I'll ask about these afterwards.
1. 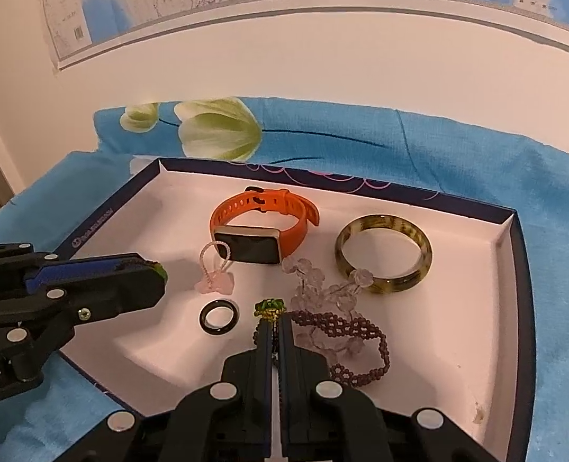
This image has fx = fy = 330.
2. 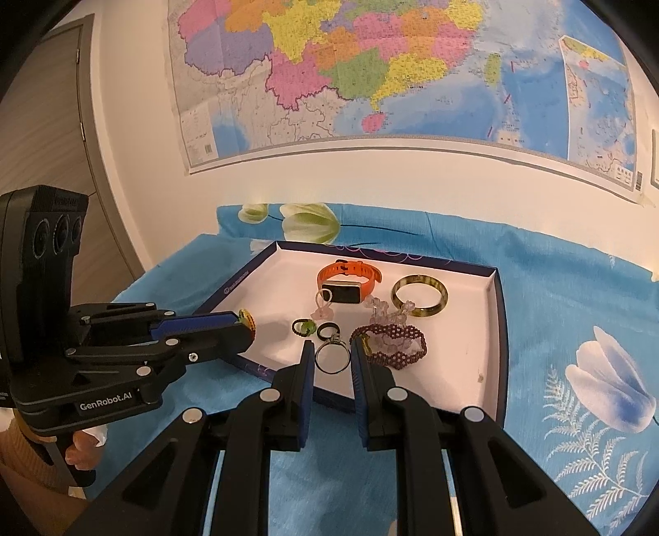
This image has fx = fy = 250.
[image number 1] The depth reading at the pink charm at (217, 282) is 19.4cm.
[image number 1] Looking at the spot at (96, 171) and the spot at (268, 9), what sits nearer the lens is the spot at (268, 9).
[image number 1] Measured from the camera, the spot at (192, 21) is 29.7cm away.
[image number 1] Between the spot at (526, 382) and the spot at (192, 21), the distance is 41.3cm.
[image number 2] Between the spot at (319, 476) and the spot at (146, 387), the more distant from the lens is the spot at (319, 476).
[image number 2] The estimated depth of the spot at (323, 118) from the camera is 32.8cm.
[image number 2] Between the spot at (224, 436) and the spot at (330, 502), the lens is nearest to the spot at (224, 436).
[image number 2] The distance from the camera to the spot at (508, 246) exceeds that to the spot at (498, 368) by 12.2cm.
